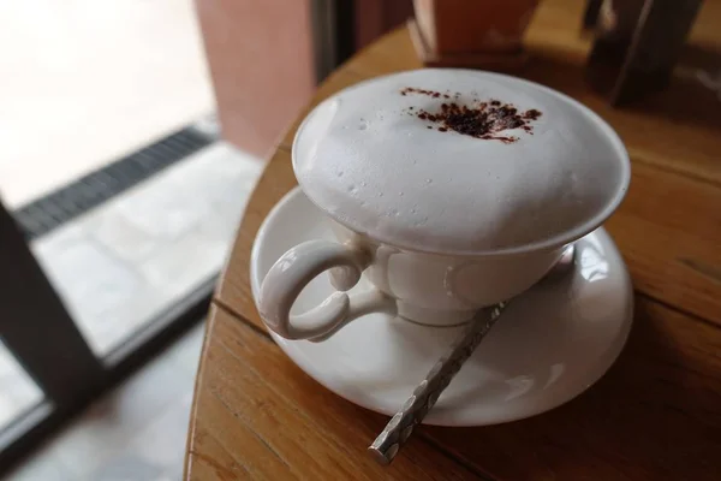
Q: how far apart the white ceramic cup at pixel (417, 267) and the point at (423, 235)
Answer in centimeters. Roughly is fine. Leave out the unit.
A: 2
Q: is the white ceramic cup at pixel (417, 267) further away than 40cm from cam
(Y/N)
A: N
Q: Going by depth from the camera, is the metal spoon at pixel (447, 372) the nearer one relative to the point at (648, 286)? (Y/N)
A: Y
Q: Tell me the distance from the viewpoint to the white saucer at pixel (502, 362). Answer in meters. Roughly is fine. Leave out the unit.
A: 0.27
